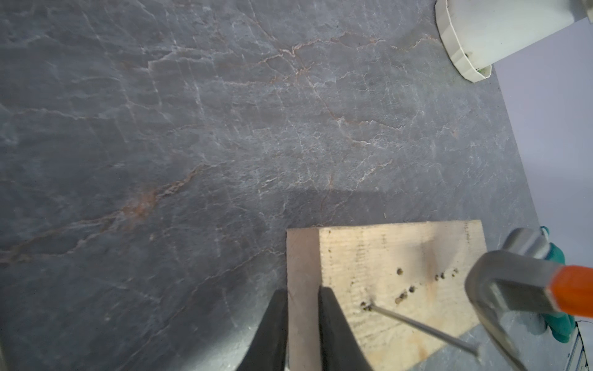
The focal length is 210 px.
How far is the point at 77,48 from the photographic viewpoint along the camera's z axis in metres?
0.103

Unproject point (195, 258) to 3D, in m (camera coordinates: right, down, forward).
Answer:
(-0.056, 0.038, 0.112)

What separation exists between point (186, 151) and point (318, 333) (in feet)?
0.368

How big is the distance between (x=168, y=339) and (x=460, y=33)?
1.650ft

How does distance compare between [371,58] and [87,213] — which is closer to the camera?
[87,213]

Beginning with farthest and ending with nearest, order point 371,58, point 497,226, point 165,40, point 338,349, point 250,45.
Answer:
1. point 497,226
2. point 371,58
3. point 250,45
4. point 165,40
5. point 338,349

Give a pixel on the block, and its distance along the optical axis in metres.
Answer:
(401, 253), 0.129 metres

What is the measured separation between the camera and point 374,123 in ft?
0.699

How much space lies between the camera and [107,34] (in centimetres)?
11.1

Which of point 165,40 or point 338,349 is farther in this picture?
point 165,40

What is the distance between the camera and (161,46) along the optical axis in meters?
0.123

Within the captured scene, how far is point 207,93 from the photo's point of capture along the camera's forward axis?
13.2cm

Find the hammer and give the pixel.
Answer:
(519,273)

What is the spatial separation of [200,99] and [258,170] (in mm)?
54

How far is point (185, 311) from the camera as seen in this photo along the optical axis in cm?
10.6

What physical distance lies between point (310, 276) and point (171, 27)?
0.528 feet

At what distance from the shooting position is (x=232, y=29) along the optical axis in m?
0.150

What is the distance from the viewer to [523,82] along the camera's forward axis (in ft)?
1.523

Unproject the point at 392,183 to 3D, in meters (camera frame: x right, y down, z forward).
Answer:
(0.094, 0.001, 0.210)
